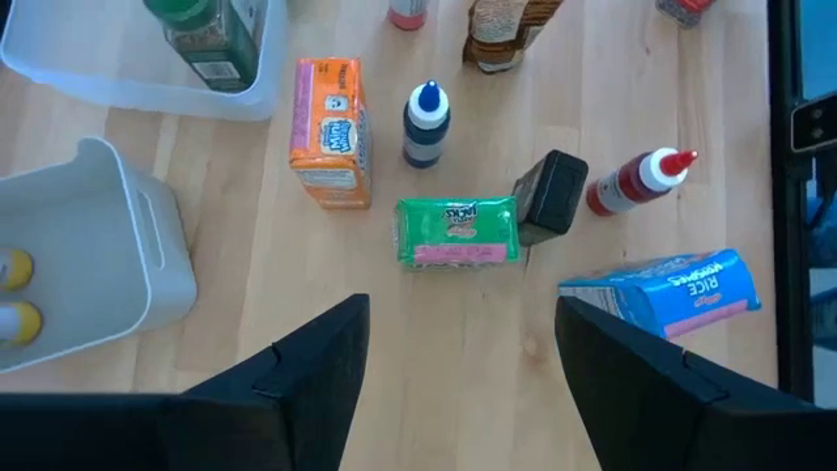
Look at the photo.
Prompt: If a hand at the photo's centre retreats from the red-capped bottle @ [655, 170], does it go right or left?
Response: Left

Prompt: If someone pokes the right side of the green packet @ [451, 230] from the camera's perspective, does it slide farther or closer with respect to the red-capped bottle @ [655, 170]?
Response: Farther

